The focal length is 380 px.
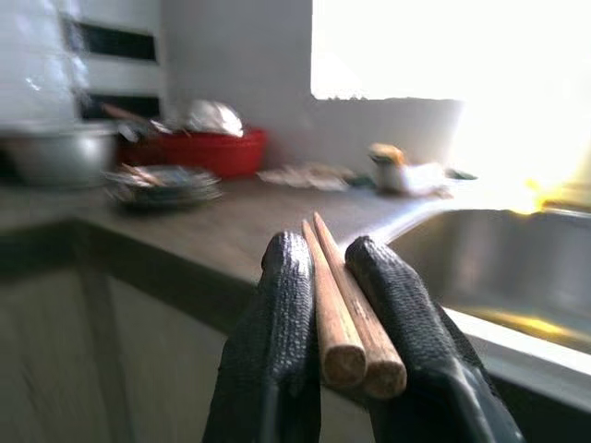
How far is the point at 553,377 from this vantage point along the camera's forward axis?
0.762 ft

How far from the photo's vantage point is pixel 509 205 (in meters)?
0.656

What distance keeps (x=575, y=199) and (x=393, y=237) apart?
1.241 ft

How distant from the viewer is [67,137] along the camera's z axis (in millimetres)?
796

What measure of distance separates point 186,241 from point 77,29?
3.071 ft

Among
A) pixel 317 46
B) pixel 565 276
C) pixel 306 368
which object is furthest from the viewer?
pixel 317 46

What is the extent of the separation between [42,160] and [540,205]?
39.20 inches

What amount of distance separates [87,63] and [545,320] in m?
1.288

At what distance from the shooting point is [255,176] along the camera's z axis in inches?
36.55

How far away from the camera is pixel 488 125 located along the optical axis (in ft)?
2.356

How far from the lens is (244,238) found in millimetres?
484

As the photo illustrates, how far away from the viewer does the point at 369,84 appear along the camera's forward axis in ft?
2.946

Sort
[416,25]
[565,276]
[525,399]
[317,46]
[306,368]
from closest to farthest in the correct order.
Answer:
[306,368]
[525,399]
[565,276]
[416,25]
[317,46]

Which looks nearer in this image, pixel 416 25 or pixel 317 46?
pixel 416 25

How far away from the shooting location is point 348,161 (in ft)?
2.997

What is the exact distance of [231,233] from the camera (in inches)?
19.87

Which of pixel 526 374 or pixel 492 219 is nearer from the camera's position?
pixel 526 374

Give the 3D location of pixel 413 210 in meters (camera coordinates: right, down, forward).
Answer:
(0.195, -0.011, 0.622)

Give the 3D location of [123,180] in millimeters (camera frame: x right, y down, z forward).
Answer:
(-282, -61, 614)

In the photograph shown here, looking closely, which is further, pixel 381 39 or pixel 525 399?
pixel 381 39

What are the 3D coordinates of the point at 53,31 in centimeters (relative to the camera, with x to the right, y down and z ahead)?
(-65.3, -50.2, 101.1)

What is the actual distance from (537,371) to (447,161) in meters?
0.601

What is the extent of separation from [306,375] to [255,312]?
0.014 m
